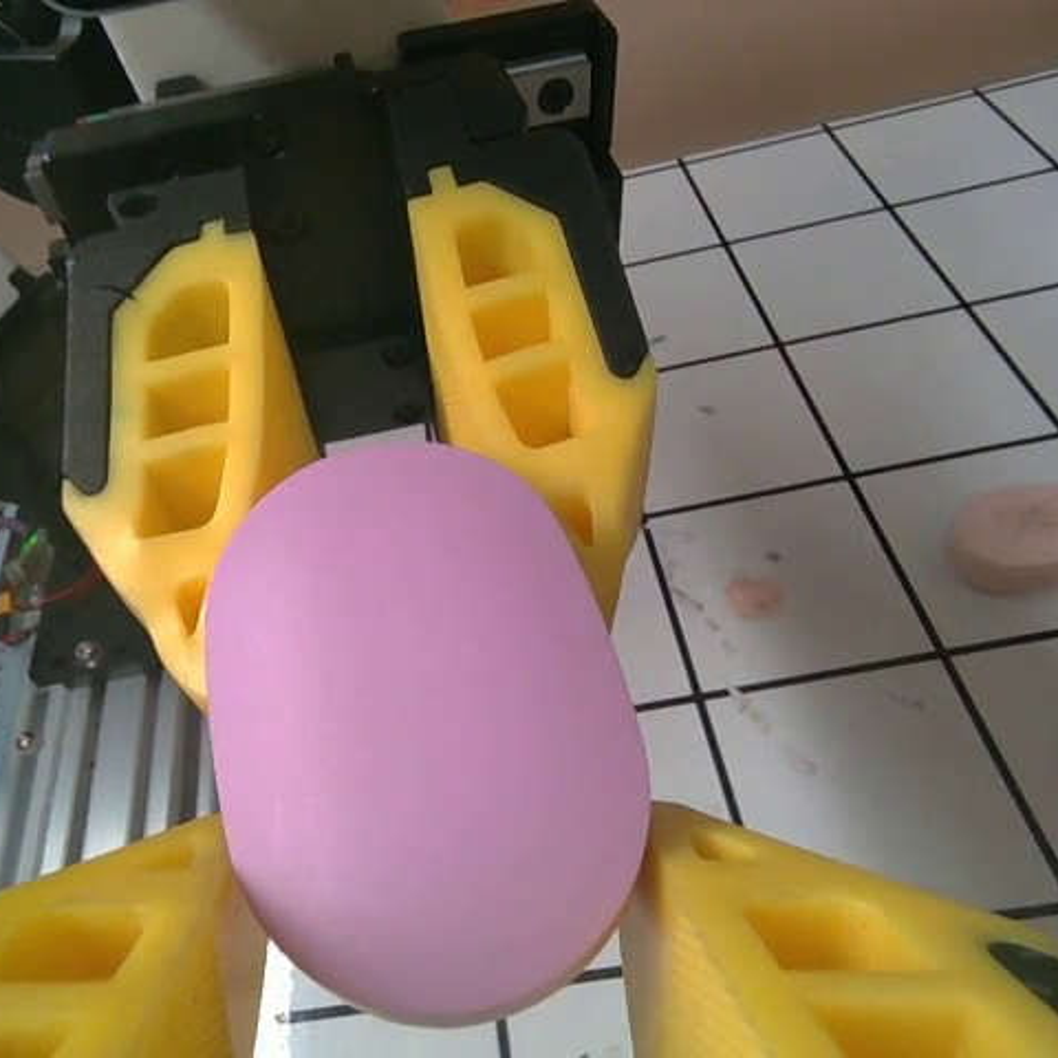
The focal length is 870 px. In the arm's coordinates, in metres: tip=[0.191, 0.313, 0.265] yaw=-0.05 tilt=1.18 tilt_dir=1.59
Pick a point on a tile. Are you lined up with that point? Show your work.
Tile: pixel (862, 770)
Spot straight below the gripper: (444, 859)
Error right in the picture ≈ 0.123 m
Error up in the picture ≈ 0.115 m
Picture right, in the arm's axes = (cos(yaw), sin(yaw)) = (cos(-0.05), sin(-0.05)) = (0.999, -0.050)
Picture up, in the arm's axes = (-sin(yaw), cos(yaw)) = (0.050, 0.999)
Move = error right × picture right + error up × picture up = 0.123 × (0.999, -0.050) + 0.115 × (0.050, 0.999) = (0.129, 0.109) m
Target = tip + move = (0.191, 0.313) + (0.129, 0.109) = (0.320, 0.422) m
Length of the move = √(0.129² + 0.109²) = 0.169 m
Lined up (within 0.02 m)? 0.169 ≥ 0.02, so no
